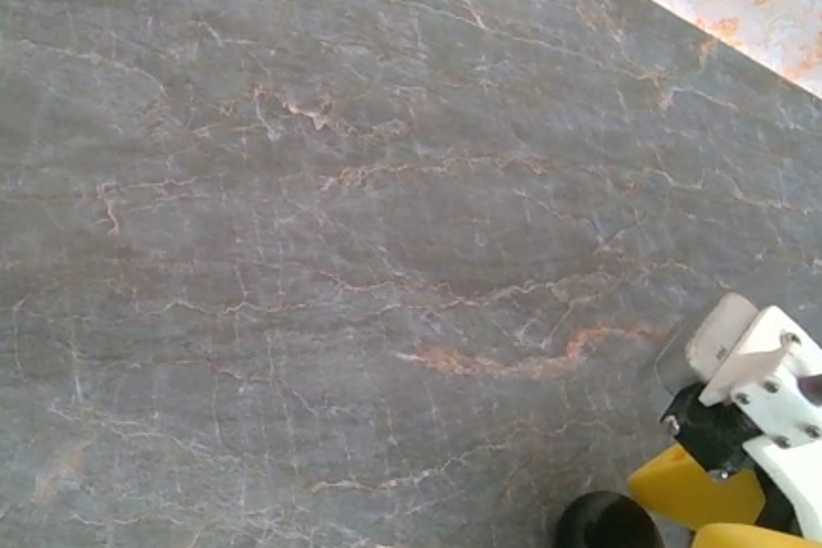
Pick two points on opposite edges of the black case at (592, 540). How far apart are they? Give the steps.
True size ≈ 4.6 cm
Edges: (552, 543), (659, 537)
Size in pixels = √((659 − 552)² + (543 − 537)²) = 107 px
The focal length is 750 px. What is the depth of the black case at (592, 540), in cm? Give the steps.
Depth = focal length × true size ÷ size in pixels = 750 × 4.6 ÷ 107 = 32.2 cm
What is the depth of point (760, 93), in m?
0.51
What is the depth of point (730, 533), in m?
0.09
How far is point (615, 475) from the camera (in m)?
0.34
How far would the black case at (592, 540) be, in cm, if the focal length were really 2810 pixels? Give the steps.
Depth = focal length × true size ÷ size in pixels = 2810 × 4.6 ÷ 107 = 120.8 cm
